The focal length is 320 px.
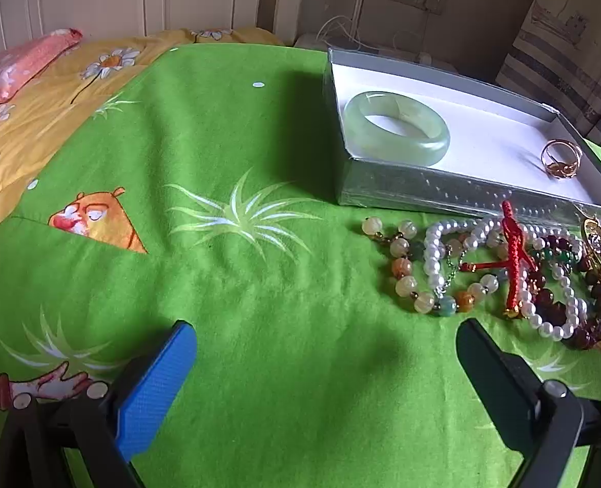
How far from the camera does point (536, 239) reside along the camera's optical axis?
0.492 ft

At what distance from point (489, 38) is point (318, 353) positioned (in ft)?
3.682

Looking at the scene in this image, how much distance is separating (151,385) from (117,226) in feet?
0.319

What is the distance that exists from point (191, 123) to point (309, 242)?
0.417 feet

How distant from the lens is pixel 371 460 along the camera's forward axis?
0.307 feet

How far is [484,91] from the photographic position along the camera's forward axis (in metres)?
0.261

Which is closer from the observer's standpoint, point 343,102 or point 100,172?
point 100,172

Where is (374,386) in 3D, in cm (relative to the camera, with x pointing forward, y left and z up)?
(11.2, -2.8, -5.6)

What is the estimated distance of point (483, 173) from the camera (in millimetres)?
202

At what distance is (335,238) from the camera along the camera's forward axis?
0.154 metres

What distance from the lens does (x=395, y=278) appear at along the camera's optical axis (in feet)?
0.460

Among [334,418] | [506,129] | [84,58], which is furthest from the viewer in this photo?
[84,58]

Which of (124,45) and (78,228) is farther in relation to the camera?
(124,45)

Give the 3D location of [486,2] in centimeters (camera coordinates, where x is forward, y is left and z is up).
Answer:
(64.1, -56.5, 75.9)

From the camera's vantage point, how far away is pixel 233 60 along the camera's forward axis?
281 mm

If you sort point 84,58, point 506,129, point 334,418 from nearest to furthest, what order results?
point 334,418 < point 506,129 < point 84,58

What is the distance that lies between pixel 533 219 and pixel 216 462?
22.0cm

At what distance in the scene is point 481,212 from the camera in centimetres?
16.5

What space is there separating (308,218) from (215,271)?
55 mm

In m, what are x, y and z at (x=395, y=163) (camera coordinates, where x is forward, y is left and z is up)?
(0.144, -0.045, 0.039)

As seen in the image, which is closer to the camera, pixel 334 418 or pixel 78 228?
pixel 334 418

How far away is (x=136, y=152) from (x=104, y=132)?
4.8cm

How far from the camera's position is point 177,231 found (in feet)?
0.480
